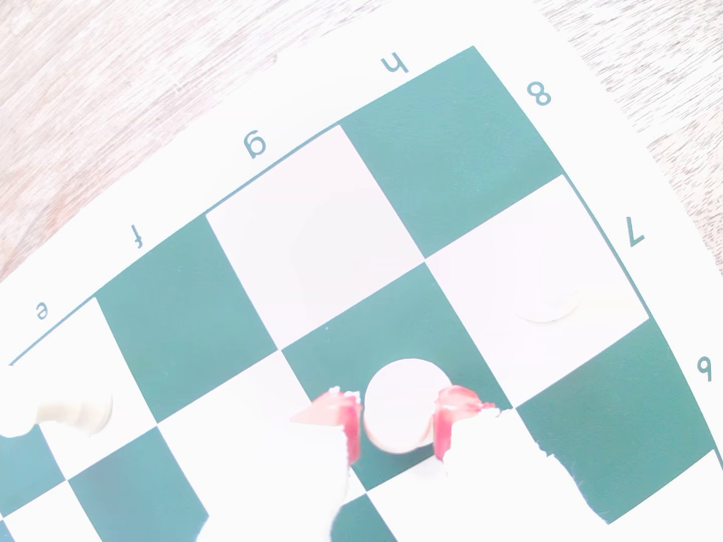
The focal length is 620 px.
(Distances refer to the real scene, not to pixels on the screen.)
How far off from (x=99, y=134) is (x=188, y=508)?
0.330 ft

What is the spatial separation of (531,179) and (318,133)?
49 mm

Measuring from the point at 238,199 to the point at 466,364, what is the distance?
6.4 centimetres

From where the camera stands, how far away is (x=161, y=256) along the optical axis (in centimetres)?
14.3

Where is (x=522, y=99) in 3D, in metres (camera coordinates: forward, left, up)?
(0.133, -0.037, 0.040)

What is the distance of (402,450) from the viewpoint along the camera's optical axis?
0.124 meters

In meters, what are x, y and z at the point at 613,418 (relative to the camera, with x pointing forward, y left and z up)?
(0.123, -0.055, -0.032)

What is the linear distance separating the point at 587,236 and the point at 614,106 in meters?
0.033

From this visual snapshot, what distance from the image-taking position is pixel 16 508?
145 mm

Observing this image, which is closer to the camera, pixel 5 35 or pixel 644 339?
pixel 644 339

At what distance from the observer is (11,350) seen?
0.488 feet

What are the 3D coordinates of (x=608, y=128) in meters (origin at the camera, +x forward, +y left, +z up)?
(0.129, -0.056, 0.033)

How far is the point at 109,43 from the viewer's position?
15.4cm

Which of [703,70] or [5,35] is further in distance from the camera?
[5,35]

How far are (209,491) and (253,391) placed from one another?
0.028 m

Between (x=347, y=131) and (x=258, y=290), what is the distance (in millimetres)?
41

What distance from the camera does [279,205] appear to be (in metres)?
0.139

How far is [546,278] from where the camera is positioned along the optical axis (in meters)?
0.129

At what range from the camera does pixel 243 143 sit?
14.2 centimetres

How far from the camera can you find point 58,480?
143mm
